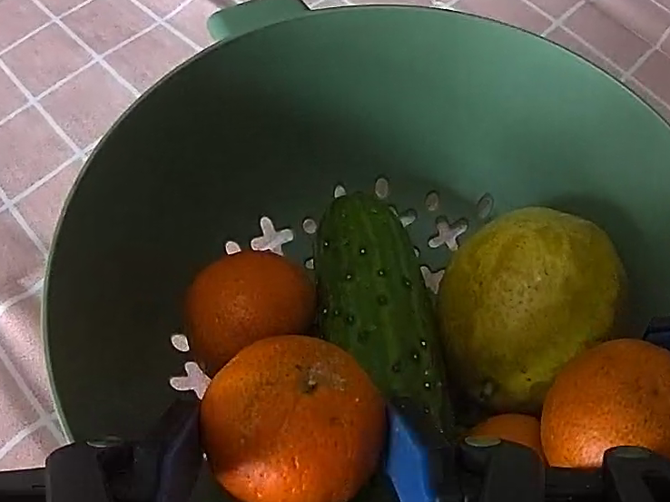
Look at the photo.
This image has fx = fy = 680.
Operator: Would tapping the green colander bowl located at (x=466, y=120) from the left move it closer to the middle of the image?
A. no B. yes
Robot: A
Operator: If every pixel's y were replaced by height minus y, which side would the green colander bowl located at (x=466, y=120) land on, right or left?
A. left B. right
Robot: B
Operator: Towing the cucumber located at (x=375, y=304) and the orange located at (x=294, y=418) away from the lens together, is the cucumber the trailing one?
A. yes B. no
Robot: B
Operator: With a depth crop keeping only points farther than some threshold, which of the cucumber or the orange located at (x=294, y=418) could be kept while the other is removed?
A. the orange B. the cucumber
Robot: B
